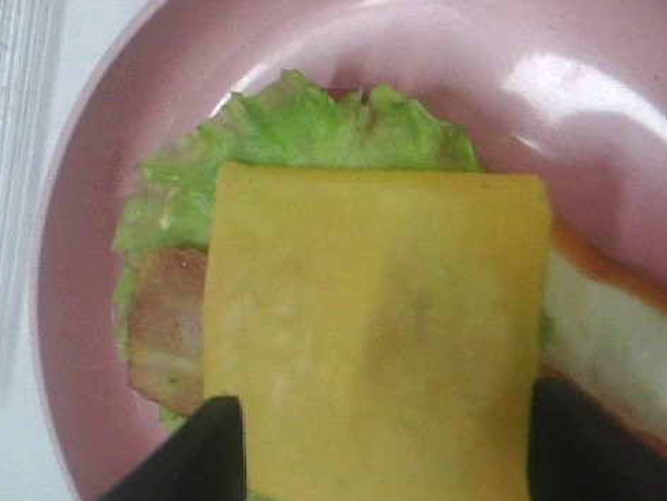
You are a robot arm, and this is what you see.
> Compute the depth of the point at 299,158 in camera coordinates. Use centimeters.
I'd say 17 cm.
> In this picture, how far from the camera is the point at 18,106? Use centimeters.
Depth: 24 cm.
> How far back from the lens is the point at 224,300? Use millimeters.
It's 165 mm away.
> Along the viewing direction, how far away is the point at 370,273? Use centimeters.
The depth is 15 cm.
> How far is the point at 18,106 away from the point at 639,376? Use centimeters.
My estimate is 21 cm.
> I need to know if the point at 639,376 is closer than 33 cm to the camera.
Yes.
